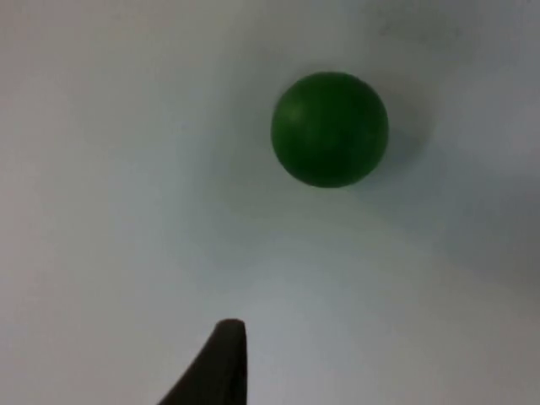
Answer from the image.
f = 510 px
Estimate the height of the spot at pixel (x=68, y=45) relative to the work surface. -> It's 0.000 m up.
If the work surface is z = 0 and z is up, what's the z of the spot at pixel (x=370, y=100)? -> Its height is 0.036 m.
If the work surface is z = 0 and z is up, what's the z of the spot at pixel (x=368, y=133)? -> It's 0.036 m up.
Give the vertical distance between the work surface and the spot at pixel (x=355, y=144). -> Its height is 0.038 m.
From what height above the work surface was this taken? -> The camera is at 0.227 m.
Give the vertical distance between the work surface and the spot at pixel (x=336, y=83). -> Its height is 0.035 m.
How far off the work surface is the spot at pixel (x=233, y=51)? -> Its height is 0.000 m.
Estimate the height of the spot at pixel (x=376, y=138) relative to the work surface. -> It's 0.033 m up.
